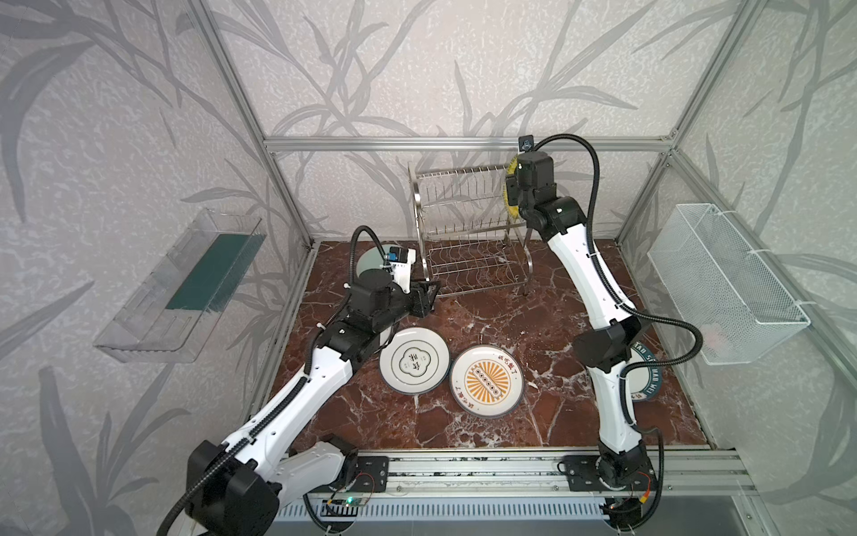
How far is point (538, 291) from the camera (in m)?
1.098
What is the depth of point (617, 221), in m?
1.225
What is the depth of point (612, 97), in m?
0.893
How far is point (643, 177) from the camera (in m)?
1.087
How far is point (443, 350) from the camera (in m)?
0.938
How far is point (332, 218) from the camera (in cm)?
121.1
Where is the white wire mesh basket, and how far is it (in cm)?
(717, 307), 80.7 cm
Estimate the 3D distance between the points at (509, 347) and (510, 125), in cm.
64.5
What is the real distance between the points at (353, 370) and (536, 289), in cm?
72.2
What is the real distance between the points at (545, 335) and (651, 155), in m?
0.649
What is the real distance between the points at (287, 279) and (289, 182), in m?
0.332
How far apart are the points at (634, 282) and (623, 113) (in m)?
0.571
